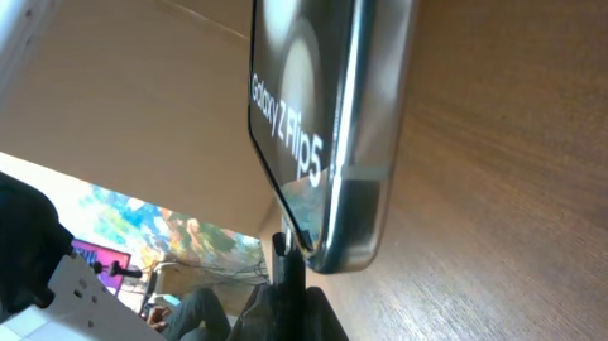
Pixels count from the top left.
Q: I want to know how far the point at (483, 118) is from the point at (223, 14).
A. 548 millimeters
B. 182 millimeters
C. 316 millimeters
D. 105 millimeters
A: A
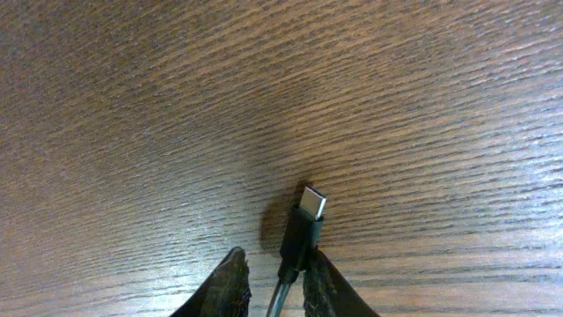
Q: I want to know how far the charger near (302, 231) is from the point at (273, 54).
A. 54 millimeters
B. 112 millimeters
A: A
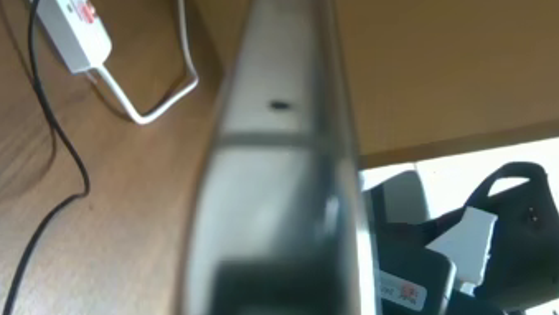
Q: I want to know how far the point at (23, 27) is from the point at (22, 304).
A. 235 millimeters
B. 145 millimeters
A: A
